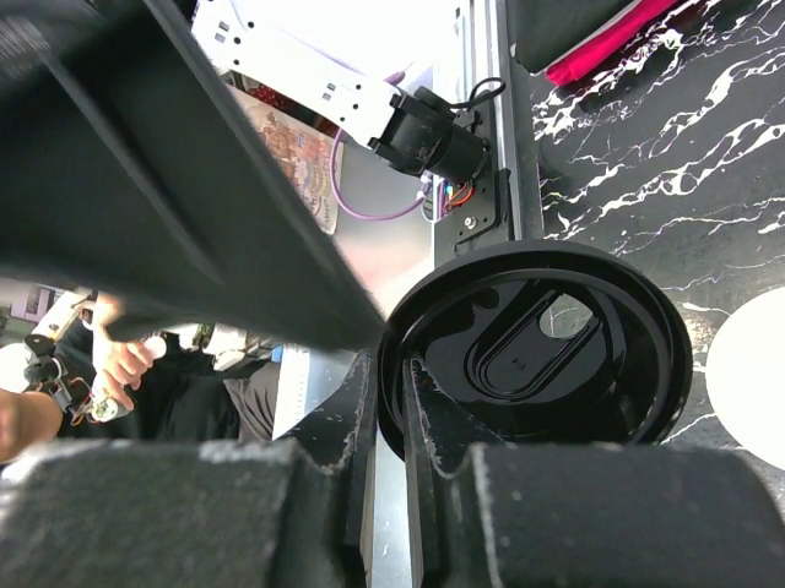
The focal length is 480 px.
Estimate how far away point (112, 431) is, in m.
0.952
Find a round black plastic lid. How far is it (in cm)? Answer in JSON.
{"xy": [604, 380], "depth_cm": 15.2}
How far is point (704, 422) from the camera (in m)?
0.326
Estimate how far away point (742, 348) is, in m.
0.238
